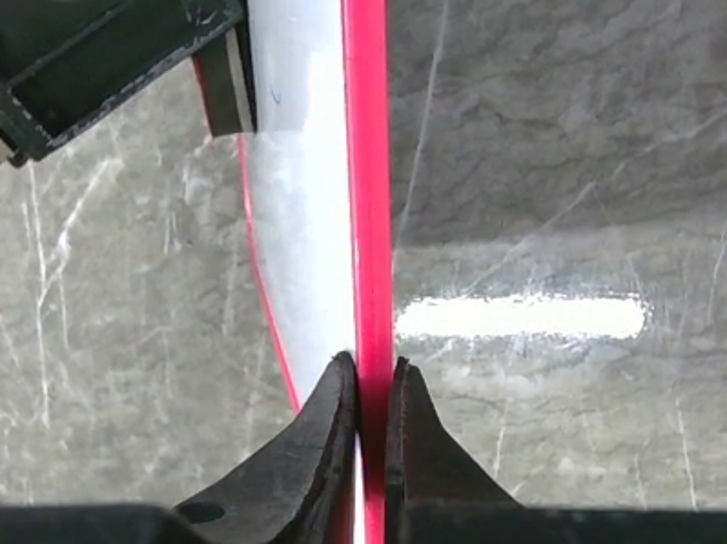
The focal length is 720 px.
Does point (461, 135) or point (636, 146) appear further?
point (461, 135)

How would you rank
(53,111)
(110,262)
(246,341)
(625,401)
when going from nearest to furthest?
(53,111)
(625,401)
(246,341)
(110,262)

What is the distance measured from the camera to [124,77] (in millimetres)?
247

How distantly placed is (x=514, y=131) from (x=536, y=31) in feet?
0.139

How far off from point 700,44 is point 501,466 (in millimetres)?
216

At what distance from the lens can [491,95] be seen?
314mm

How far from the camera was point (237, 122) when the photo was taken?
0.282 meters

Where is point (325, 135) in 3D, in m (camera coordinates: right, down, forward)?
(-0.008, -0.030, 0.158)

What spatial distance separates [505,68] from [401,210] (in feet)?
0.278

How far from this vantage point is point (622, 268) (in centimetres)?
30.1

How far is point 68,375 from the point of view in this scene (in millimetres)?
543

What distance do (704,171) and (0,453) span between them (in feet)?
1.983

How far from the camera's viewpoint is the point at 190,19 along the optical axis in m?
0.246

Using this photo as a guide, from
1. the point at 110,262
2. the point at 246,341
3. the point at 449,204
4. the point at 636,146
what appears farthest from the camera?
the point at 110,262

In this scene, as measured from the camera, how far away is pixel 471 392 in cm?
35.8

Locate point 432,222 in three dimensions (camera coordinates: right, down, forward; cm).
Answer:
(3.4, -2.4, 34.6)

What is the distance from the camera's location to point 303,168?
19.1 cm

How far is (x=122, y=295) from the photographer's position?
484mm

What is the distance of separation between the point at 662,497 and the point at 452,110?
0.661ft

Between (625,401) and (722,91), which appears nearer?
(722,91)

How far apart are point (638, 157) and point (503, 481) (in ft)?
0.575

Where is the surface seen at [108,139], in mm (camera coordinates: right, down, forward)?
(-158, -82, 455)

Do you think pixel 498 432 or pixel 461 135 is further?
pixel 498 432
